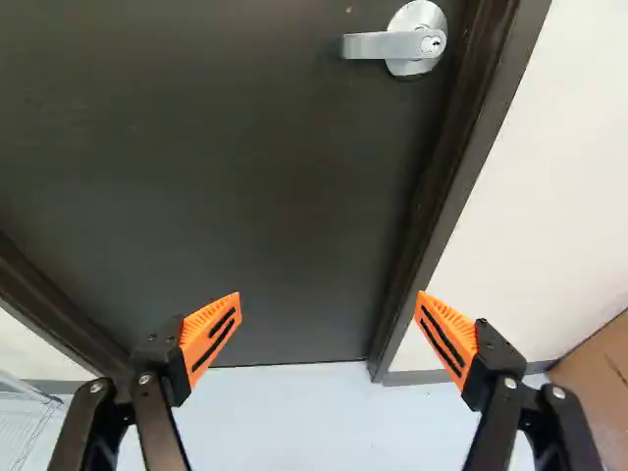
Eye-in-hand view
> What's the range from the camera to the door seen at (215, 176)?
0.436 m
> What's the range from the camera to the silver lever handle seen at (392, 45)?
0.273 m
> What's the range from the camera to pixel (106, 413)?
0.097 m
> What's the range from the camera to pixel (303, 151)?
0.413 m
